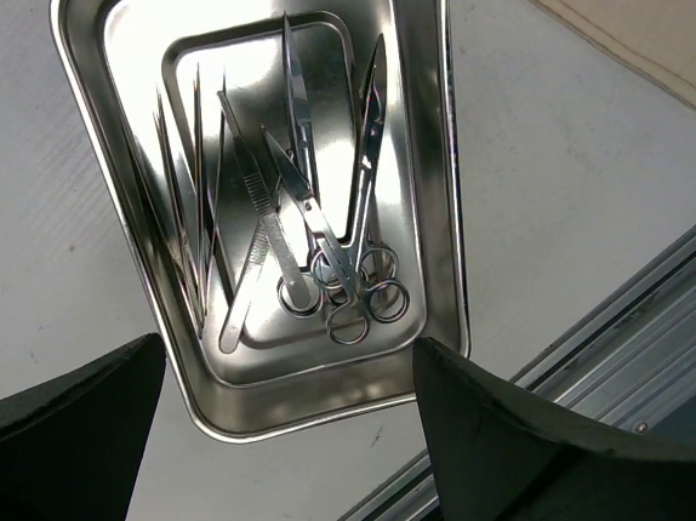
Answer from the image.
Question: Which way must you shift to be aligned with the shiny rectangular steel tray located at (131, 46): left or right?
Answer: Left

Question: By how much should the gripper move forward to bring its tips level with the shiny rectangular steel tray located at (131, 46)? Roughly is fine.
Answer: Around 14 cm

